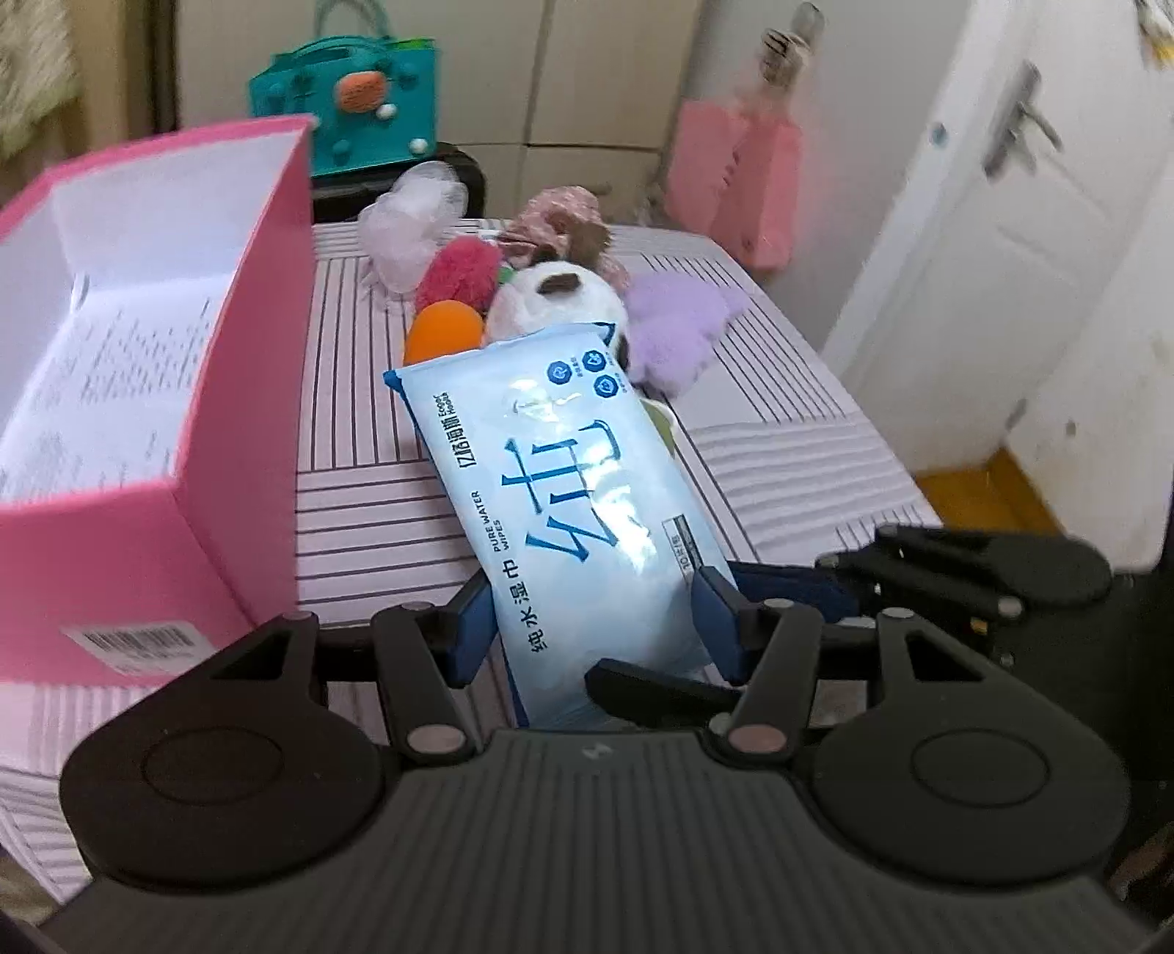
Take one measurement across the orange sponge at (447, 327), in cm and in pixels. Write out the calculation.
Actual size ≈ 3.8 cm
Edges: (406, 337), (481, 319)
Apparent size = sqrt((481 - 406)^2 + (337 - 319)^2) = 77 px
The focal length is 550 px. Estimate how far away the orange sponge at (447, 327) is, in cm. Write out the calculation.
Distance = focal length * actual size / apparent size = 550 * 3.8 / 77 = 27.1 cm
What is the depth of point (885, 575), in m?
0.149
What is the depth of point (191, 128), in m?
0.655
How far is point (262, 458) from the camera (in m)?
0.159
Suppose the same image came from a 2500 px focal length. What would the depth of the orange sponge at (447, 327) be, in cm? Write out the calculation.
Distance = focal length * actual size / apparent size = 2500 * 3.8 / 77 = 123.4 cm
